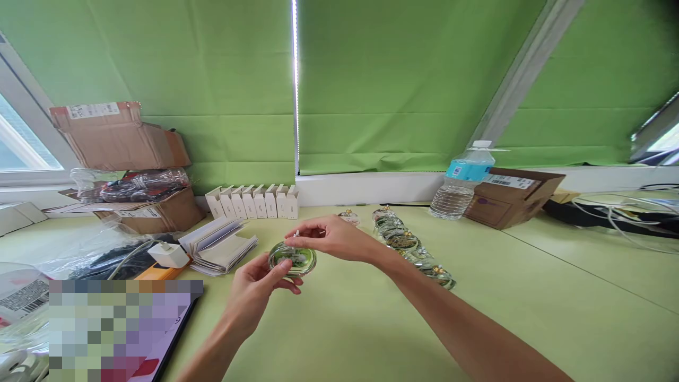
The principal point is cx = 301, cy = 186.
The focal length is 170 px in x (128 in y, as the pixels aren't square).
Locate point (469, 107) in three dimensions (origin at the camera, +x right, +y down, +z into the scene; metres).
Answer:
(0.621, -0.389, 0.613)

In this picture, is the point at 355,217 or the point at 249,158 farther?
the point at 249,158

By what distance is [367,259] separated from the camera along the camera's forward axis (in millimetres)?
200

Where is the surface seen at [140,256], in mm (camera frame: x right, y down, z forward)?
(-360, 203, 371)

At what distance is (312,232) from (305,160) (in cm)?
45.9

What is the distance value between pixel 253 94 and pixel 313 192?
445 mm

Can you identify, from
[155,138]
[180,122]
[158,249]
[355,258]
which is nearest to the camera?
[355,258]

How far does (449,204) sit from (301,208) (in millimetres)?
491

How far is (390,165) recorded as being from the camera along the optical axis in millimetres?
697

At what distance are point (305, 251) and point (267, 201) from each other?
30.7 centimetres

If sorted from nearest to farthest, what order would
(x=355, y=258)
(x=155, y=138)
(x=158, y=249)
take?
(x=355, y=258) < (x=158, y=249) < (x=155, y=138)

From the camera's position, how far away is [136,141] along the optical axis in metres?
0.42

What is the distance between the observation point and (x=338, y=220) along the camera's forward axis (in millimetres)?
222

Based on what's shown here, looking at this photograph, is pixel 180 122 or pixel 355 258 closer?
pixel 355 258

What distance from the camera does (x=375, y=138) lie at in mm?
640

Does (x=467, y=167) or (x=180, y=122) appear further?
(x=180, y=122)

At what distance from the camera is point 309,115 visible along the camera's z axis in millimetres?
612

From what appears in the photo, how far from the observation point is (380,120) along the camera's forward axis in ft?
1.98

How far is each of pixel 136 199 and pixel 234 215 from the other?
0.26 m

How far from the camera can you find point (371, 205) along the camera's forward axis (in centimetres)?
64.1

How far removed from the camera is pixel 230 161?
0.57 meters

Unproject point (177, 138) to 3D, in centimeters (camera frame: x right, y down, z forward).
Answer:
(-38.5, -20.0, 51.3)

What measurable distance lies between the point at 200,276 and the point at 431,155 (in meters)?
0.95
